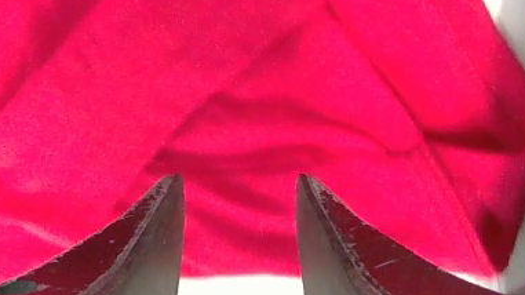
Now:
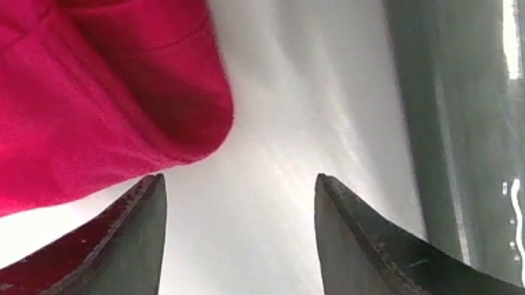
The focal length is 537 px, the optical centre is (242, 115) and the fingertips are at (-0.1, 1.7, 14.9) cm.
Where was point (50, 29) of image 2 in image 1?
[414, 156]
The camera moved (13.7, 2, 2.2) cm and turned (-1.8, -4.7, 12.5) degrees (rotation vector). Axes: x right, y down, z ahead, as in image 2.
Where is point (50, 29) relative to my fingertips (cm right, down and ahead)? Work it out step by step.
In image 1: (414, 156)
Lens distortion: small
Without the rotation = (414, 156) rotated by (1.8, 4.7, -12.5) degrees = (467, 96)
Parallax in x = 467 - 50 = 417 px
Pixels from centre = 467 - 242 = 225 px
Depth = (focal length × move right - pixels from centre × move ahead) / parallax = (537 × 13.7 - 225 × 2.2) / 417 = (7356.9 - 495) / 417 = 6861.9 / 417 = 16.5 cm
Right of the camera = (x - centre x) × depth / focal length = (50 - 242) × 16.5 / 537 = -5.9 cm
Down from the camera = (y - centre y) × depth / focal length = (29 - 115) × 16.5 / 537 = -2.6 cm
From the fingertips = (right, down, depth) - fingertips = (-5.9, -2.6, 16.5) - (-0.1, 1.7, 14.9) = (-5.8, -4.3, 1.6) cm
Would closing now pinch that exact spot? no
